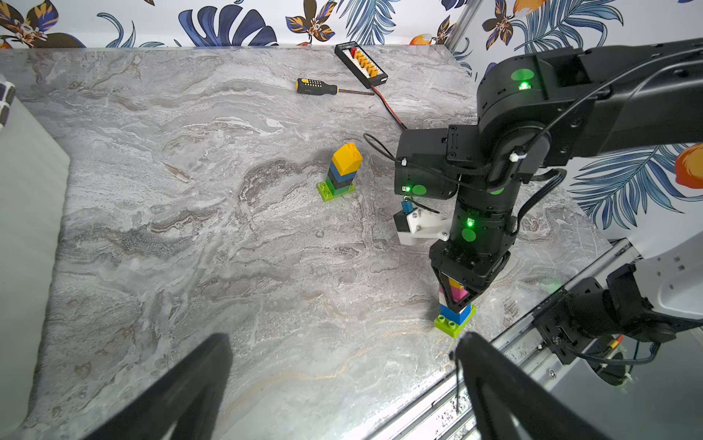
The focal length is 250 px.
Tell me if the green brick near column 323, row 188 is further right than the fingers.
[A] No
[B] Yes
Answer: A
How far does the arm still need to advance before the fingertips are even with the green brick near column 323, row 188?
[A] 0.16 metres
[B] 0.34 metres
[C] 0.04 metres
[D] 0.08 metres
Answer: B
Teleop check — nudging the hand 0.7 metres forward, would it still be short of the yellow brick near column 348, row 156?
[A] Yes
[B] No
Answer: B
